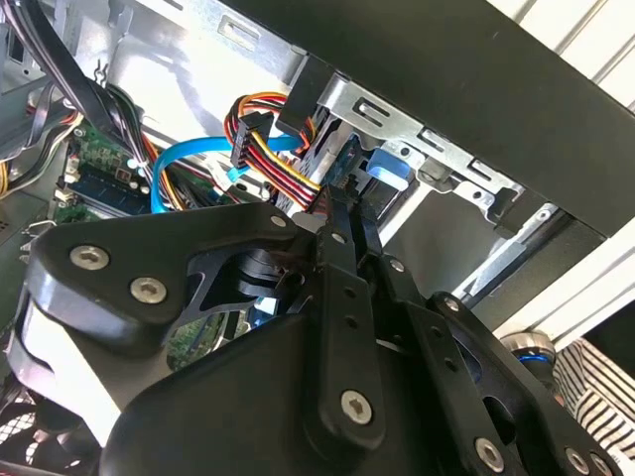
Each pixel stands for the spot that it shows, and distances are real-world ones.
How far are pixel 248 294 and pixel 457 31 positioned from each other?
9.4 cm

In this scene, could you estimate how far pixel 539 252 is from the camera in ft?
0.500

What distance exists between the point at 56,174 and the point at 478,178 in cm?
32.8

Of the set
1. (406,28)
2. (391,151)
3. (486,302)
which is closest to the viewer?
(406,28)

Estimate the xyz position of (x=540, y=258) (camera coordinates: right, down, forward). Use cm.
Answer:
(8.8, 0.9, 15.4)

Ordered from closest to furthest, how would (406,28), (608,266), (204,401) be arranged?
(204,401)
(406,28)
(608,266)

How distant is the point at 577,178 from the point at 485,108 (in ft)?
0.145

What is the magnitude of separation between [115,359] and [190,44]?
0.853 ft

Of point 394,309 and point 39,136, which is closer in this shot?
point 394,309

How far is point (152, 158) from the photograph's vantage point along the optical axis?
0.806ft

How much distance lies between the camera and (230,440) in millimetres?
59

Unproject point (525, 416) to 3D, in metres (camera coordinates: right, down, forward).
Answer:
(0.049, 0.043, 0.092)

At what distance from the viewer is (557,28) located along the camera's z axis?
268 mm

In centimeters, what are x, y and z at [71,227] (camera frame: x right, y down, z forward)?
(-4.8, -0.1, 7.7)

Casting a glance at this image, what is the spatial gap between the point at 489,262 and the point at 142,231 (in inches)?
5.36

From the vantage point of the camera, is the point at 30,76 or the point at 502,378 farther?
the point at 30,76

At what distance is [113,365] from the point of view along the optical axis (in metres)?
0.068

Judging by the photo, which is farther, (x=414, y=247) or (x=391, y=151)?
(x=414, y=247)

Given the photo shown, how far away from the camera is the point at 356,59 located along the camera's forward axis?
0.373 ft

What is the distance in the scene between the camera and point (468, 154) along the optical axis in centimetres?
13.4

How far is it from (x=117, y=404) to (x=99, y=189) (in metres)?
0.276

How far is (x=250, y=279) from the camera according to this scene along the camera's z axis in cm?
11.2

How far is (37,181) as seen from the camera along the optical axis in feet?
1.067
